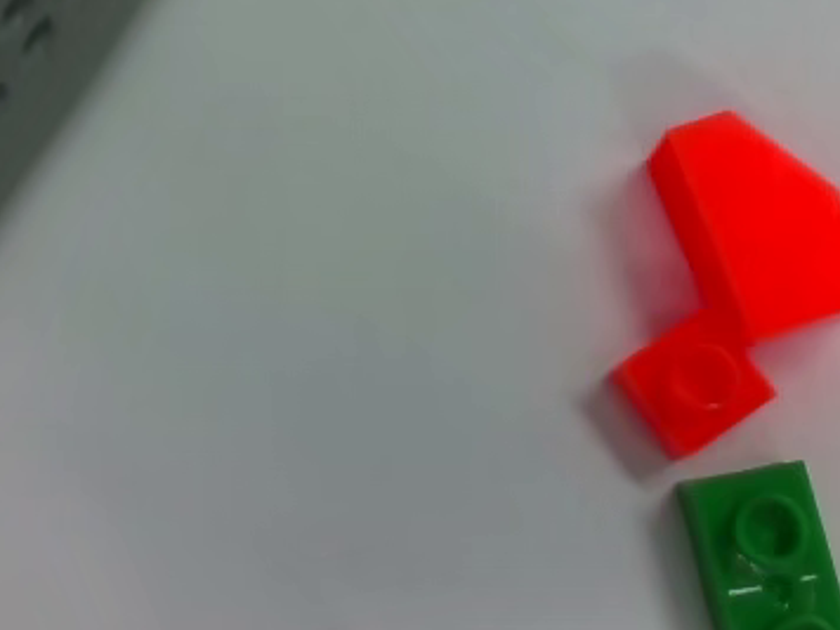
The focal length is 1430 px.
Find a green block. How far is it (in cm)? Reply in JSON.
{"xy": [770, 588], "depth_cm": 19.1}
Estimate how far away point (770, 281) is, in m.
0.195
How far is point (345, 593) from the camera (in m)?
0.202
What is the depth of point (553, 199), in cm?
21.3
